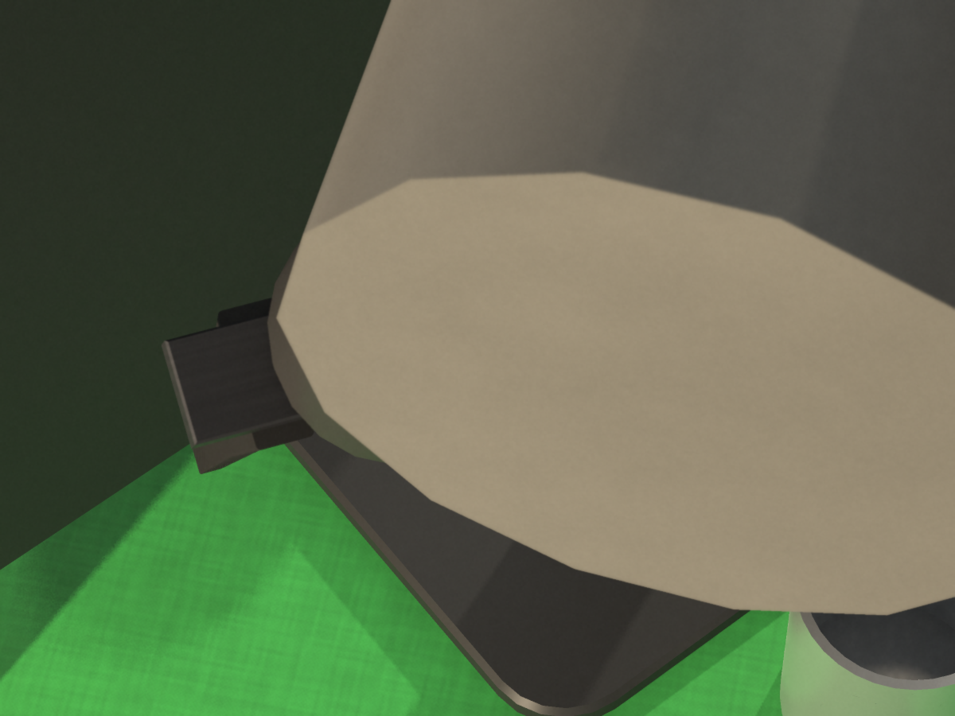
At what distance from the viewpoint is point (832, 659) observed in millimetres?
911

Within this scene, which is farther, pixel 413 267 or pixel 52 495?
pixel 52 495

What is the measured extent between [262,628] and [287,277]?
0.43 m

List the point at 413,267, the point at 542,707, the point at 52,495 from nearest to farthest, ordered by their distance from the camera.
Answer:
the point at 413,267
the point at 52,495
the point at 542,707

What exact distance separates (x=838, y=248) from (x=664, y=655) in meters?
0.62

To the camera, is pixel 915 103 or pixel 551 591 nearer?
pixel 915 103

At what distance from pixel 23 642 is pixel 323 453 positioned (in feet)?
0.36

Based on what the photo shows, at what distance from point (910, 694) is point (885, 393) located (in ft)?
1.73

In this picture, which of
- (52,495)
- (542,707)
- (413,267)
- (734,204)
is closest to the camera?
(734,204)

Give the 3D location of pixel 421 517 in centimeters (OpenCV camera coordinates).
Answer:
(-1.8, 5.0, 101.2)

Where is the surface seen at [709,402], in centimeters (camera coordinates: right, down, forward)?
(2.9, 0.6, 40.9)

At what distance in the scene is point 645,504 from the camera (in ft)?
1.44

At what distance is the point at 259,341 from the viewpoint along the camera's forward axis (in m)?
0.61

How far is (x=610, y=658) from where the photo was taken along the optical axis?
3.236 feet

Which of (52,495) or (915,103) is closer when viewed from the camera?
(915,103)

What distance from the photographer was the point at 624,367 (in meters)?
0.41

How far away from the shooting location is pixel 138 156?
2.468 ft

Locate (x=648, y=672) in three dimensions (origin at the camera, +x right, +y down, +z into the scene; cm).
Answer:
(5.2, 9.6, 98.5)

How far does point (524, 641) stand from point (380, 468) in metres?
0.08

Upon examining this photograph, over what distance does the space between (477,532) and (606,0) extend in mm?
630

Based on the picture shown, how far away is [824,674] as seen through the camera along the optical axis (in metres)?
0.92

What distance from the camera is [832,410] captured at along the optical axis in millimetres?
402

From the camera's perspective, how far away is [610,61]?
381 mm
